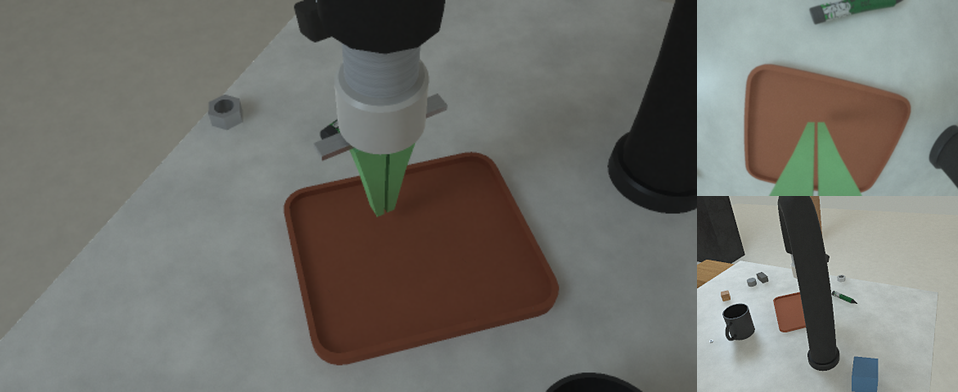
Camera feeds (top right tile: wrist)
Which is the closer of the two, the spot at pixel <858, 50> or the spot at pixel <897, 182>? Answer in a sentence.
Between the spot at pixel <858, 50> and the spot at pixel <897, 182>, the one more in the foreground is the spot at pixel <858, 50>.
Is the tray located at <842, 111> more distant from the camera than 6.9 centimeters?
yes
Which sits further from the lens, the spot at pixel <748, 8> or the spot at pixel <735, 99>? Answer in a sentence.
In this photo, of the spot at pixel <735, 99> and the spot at pixel <748, 8>, the more distant one is the spot at pixel <735, 99>.
Checking: how far is the marker located at <847, 9> from my camera right now? Answer in a sentence.
The camera's distance to the marker located at <847, 9> comes out to 12 centimeters.
Give the depth of the spot at pixel <816, 49> relative to the camera. Answer in a sentence.
In camera coordinates, the spot at pixel <816, 49> has a depth of 15 centimeters.
Measure the straight-line distance from the tray located at <842, 111> to the marker located at <847, 9>. Answer in a sentence.
The distance of the tray located at <842, 111> from the marker located at <847, 9> is about 11 centimeters.
The spot at pixel <785, 54>: more than 8 centimeters from the lens or not?
yes
